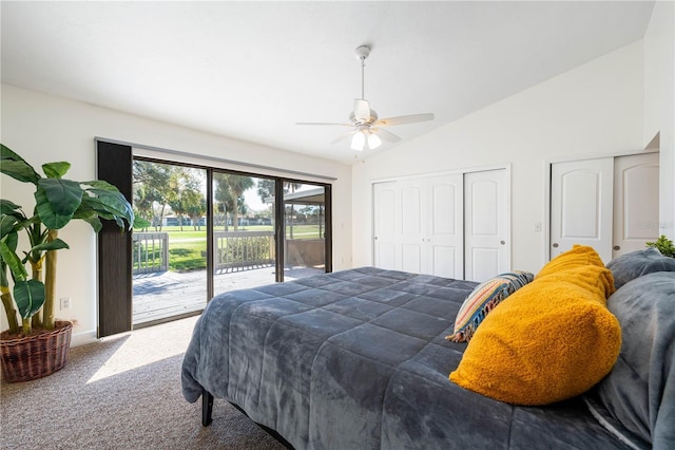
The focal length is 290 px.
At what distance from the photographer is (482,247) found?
4039mm

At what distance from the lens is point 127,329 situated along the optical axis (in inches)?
119

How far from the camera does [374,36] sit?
224 centimetres

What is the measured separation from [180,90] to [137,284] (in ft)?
7.42

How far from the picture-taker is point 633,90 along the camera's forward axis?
9.70ft

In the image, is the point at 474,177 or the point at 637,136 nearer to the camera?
the point at 637,136

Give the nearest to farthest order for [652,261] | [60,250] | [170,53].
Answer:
1. [652,261]
2. [170,53]
3. [60,250]

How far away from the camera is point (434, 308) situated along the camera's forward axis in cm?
160

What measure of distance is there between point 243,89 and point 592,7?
3035 mm

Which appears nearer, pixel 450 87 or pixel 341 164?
pixel 450 87

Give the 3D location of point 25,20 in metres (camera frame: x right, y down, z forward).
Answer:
(-1.98, -1.29, 1.81)

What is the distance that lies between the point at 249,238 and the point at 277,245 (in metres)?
0.46

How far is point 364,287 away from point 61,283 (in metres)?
2.83

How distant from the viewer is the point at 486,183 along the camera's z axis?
4000 mm

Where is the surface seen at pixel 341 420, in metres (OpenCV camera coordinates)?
(0.01, 0.70, 1.03)

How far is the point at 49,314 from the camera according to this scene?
7.52 ft

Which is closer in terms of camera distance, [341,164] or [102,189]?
[102,189]

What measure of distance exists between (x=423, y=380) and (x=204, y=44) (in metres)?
2.57

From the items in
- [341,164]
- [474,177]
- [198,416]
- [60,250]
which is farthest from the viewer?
[341,164]

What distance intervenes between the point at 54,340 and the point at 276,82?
111 inches

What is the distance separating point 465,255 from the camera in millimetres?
4195

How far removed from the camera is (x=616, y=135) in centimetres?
307

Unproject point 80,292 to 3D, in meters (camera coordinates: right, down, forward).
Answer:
(-2.49, 0.65, 2.77)
